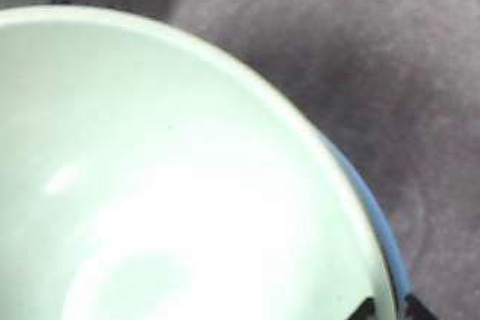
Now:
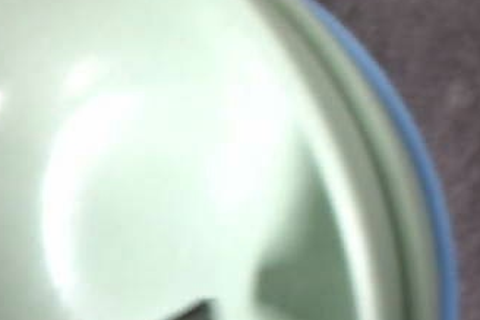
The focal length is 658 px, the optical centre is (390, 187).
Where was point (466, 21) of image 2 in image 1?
[410, 161]
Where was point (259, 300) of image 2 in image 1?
moved
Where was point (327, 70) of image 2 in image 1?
moved
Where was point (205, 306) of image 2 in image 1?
on the gripper
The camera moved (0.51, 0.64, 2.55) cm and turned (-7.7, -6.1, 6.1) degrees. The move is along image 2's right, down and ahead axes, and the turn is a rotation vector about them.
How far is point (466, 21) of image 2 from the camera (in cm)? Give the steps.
In image 1: (410, 161)
Lens distortion: small
Without the rotation = (410, 161) rotated by (7.7, 6.1, -6.1) degrees = (474, 65)
Parallax in y = 65 - 21 = 44 px
Pixels from centre = 65 - 187 = -122 px
Depth = (focal length · move down - pixels from centre · move ahead) / parallax = (658 · 0.64 - (-122) · 2.55) / 44 = (421.12 - (-311.1)) / 44 = 732.22 / 44 = 16.6 cm
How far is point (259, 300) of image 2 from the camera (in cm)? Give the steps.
In image 1: it moved, so can't triangulate
Estimated depth ≈ 14.7 cm
